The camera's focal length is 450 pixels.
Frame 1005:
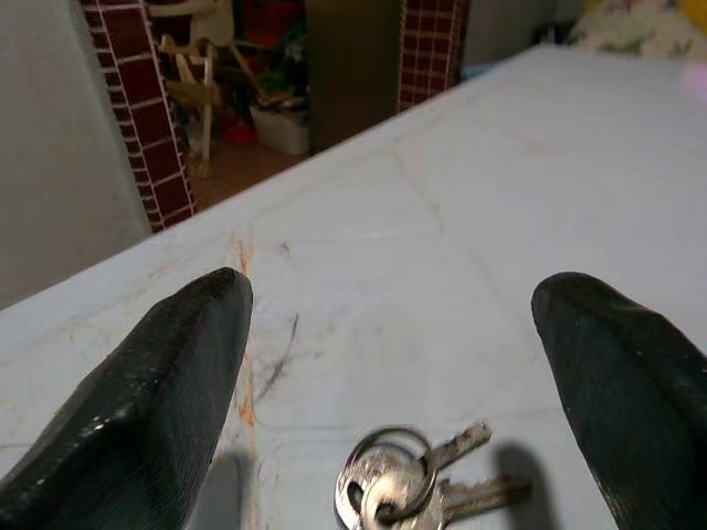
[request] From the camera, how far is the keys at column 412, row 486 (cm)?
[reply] 12.9 centimeters.
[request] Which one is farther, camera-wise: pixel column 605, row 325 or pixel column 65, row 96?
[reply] Pixel column 65, row 96.
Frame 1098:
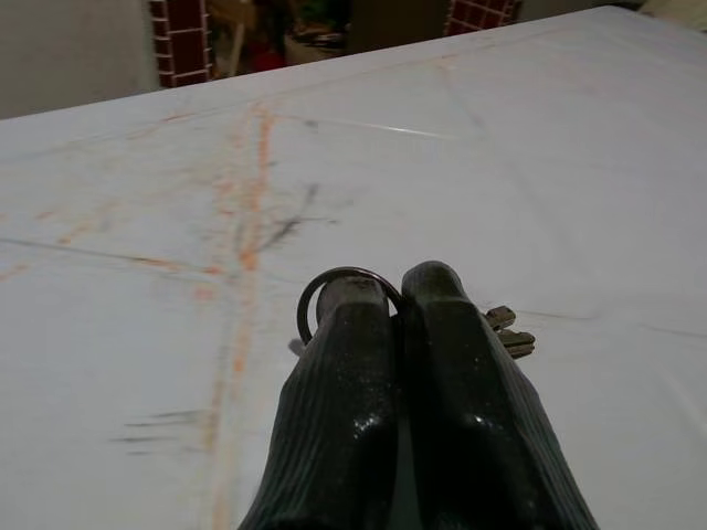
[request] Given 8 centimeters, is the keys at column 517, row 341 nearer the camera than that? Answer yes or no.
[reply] No.
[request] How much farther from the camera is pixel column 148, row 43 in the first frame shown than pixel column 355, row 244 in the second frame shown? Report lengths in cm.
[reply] 37.5 centimeters.
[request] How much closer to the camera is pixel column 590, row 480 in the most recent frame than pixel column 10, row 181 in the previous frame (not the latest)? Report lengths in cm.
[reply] 38.7 centimeters.
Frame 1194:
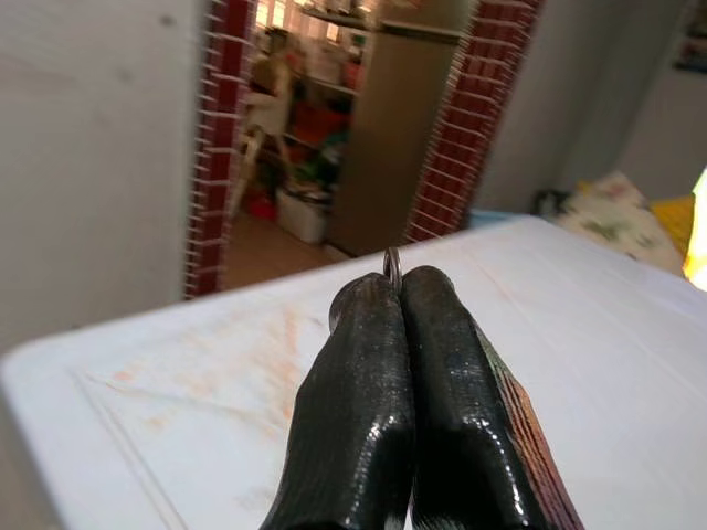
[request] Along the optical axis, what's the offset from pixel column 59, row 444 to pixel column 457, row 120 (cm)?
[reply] 108.4 centimeters.
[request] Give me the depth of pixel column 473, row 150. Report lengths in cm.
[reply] 128.4 centimeters.
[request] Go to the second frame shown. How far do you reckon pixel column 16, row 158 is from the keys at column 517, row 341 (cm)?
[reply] 17.8 centimeters.
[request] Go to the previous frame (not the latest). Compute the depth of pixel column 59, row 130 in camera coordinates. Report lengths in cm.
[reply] 17.5 centimeters.
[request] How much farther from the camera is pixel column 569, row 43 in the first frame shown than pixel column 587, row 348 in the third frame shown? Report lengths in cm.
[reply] 72.8 centimeters.
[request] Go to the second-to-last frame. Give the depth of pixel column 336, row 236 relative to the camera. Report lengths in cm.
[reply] 14.8 centimeters.
